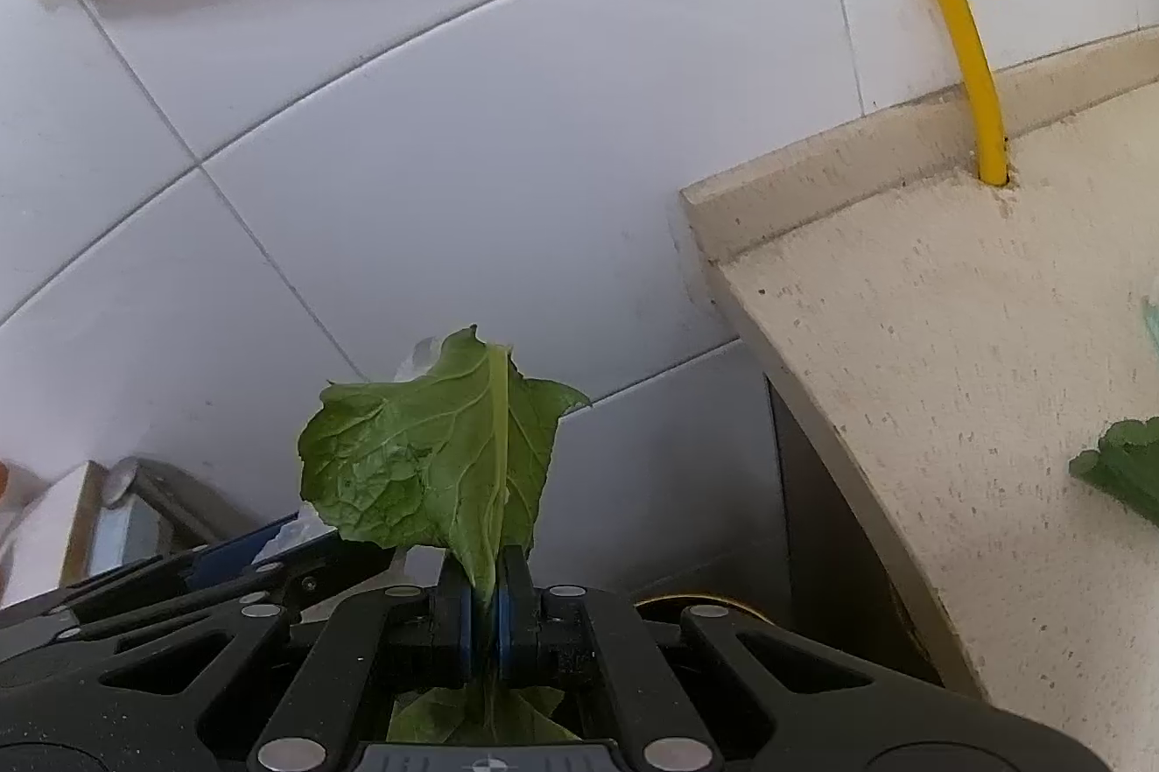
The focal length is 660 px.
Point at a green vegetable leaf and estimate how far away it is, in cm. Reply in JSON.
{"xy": [439, 456], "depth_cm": 13.8}
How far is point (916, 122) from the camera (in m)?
0.28
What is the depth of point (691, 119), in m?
0.29
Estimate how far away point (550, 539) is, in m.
0.51
